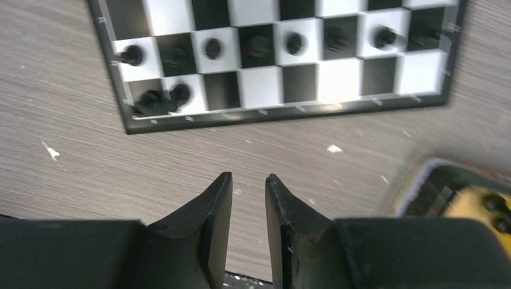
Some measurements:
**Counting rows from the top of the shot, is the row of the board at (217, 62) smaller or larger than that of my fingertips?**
smaller

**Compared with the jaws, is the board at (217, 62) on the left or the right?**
left

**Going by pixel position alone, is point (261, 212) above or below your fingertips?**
below

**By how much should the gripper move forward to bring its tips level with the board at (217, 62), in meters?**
approximately 0.101m

